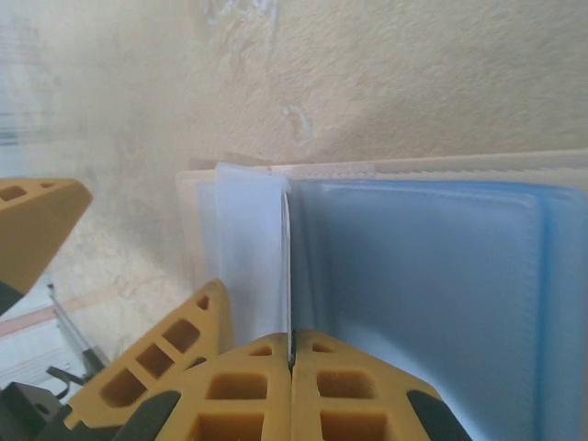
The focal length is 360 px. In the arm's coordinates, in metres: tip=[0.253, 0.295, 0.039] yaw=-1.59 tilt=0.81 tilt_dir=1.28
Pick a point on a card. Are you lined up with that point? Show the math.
Card: at (283, 265)
Where the gripper would land if lowered straight down: (356, 311)
Gap right in the image ≈ -0.030 m
Gap up in the image ≈ 0.006 m
Image right, in the arm's axes = (cos(yaw), sin(yaw)) = (cos(-1.59), sin(-1.59)) = (-0.019, -1.000)
Image up, in the arm's axes = (-sin(yaw), cos(yaw)) = (1.000, -0.019)
Move = gap right × image right + gap up × image up = -0.030 × (-0.019, -1.000) + 0.006 × (1.000, -0.019) = (0.007, 0.030) m
Goal = tip + move = (0.253, 0.295) + (0.007, 0.030) = (0.260, 0.325) m
Length of the move = √(0.007² + 0.030²) = 0.031 m
Lined up (within 0.02 m)? 0.031 ≥ 0.02, so no
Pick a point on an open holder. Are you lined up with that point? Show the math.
Open holder: at (432, 276)
Where the gripper would land if lowered straight down: (356, 311)
Gap right in the image ≈ 0.023 m
Gap up in the image ≈ 0.019 m
Image right, in the arm's axes = (cos(yaw), sin(yaw)) = (cos(-1.59), sin(-1.59)) = (-0.019, -1.000)
Image up, in the arm's axes = (-sin(yaw), cos(yaw)) = (1.000, -0.019)
Move = gap right × image right + gap up × image up = 0.023 × (-0.019, -1.000) + 0.019 × (1.000, -0.019) = (0.019, -0.023) m
Goal = tip + move = (0.253, 0.295) + (0.019, -0.023) = (0.272, 0.272) m
Length of the move = √(0.019² + (-0.023)²) = 0.030 m
Lined up (within 0.02 m)? 0.030 ≥ 0.02, so no
